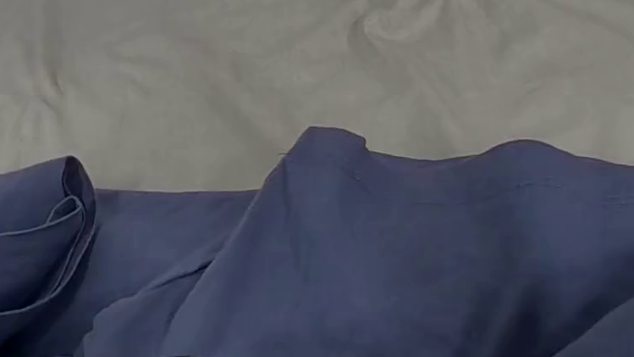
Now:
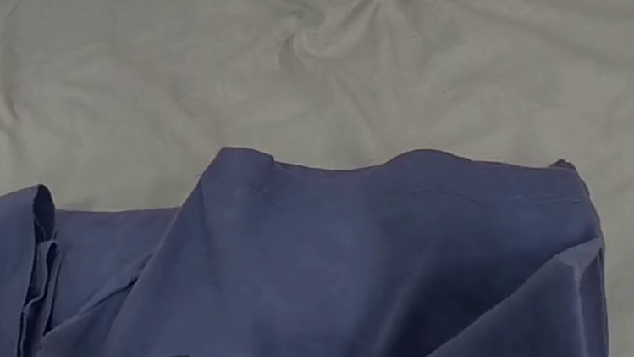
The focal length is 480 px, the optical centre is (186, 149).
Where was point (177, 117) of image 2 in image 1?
[240, 97]
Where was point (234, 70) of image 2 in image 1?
[300, 51]
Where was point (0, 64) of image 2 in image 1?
[42, 38]
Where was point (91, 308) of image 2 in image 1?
[156, 300]
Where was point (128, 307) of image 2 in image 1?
[201, 301]
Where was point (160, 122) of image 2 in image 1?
[221, 102]
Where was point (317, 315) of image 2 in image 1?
[420, 315]
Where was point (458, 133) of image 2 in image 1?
[541, 127]
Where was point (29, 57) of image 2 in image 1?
[74, 31]
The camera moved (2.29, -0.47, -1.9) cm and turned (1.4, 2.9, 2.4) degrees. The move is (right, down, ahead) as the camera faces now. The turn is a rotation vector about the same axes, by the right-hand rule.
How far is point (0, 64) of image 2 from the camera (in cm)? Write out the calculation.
Match in image 1: (42, 38)
Lens distortion: too large to triangulate
Depth ≈ 46.4 cm
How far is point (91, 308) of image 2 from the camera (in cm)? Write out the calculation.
Match in image 1: (156, 300)
Lens distortion: too large to triangulate
Depth ≈ 20.1 cm
